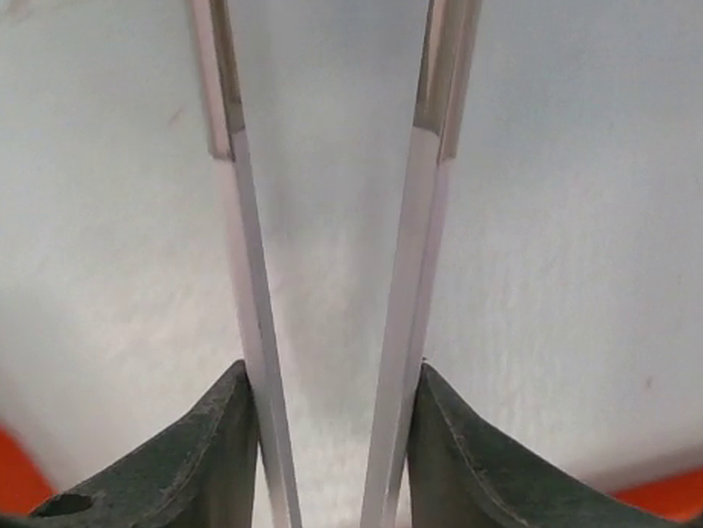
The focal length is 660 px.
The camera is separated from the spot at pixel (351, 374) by 18.8 cm.
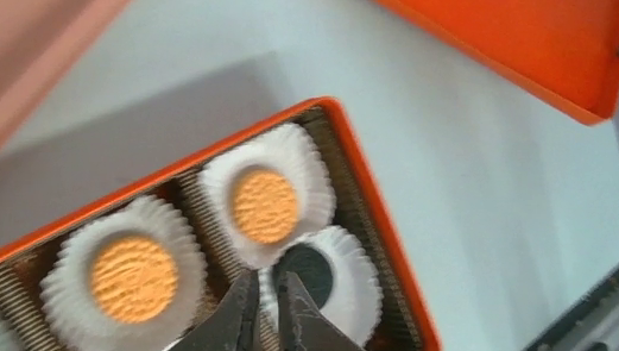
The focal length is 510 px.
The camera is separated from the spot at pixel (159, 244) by 28.9 cm.
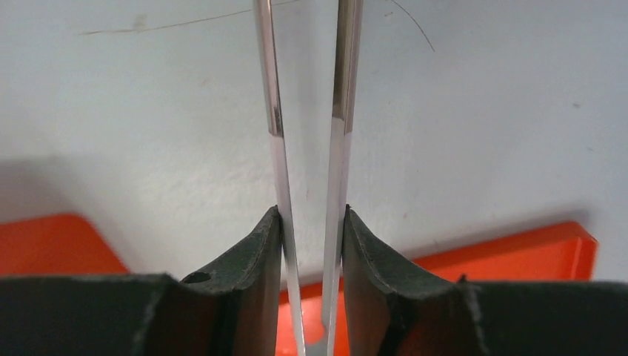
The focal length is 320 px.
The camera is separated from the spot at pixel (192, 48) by 15.2 cm.
